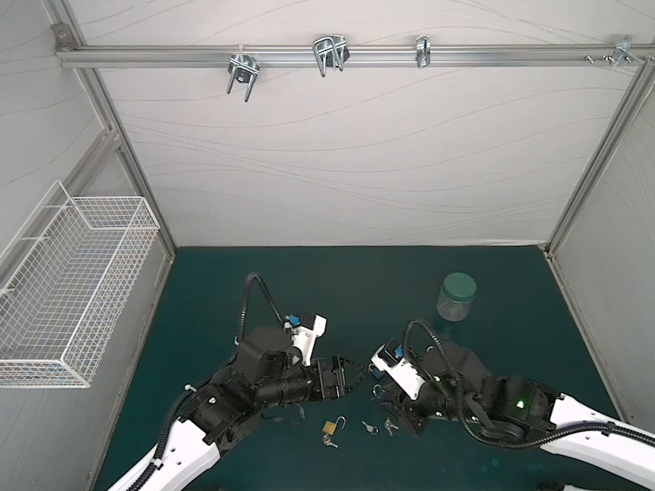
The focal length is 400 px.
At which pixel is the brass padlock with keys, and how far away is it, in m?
(329, 428), 0.875 m
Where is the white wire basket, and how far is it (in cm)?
(48, 309), 69.8 cm
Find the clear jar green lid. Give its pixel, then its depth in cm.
(453, 302), 102.7 cm
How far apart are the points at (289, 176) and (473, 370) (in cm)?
76.3
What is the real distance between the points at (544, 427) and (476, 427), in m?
0.08
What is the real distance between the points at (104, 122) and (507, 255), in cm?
113.9
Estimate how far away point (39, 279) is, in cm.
69.4
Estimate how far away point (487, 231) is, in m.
1.23
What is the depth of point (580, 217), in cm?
114.6
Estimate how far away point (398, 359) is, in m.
0.61
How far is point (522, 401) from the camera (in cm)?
51.8
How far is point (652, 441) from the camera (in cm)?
46.0
